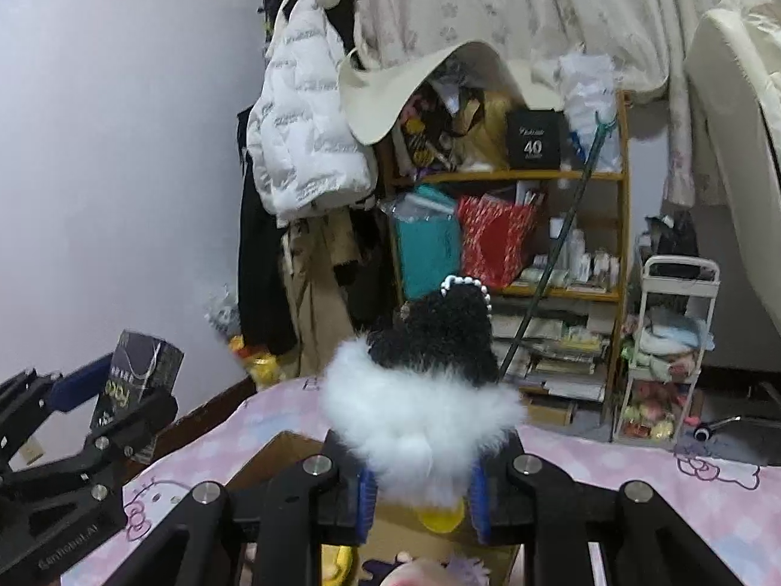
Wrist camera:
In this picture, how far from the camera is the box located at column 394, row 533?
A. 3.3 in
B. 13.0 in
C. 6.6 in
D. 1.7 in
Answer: B.
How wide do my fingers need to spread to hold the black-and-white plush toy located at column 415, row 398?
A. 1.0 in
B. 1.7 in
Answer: B.
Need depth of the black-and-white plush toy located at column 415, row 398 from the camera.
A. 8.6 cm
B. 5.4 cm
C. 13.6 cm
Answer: A.
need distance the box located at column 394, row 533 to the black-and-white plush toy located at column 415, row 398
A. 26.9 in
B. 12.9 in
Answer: B.
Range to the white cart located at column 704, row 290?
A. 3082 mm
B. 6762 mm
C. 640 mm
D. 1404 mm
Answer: C.
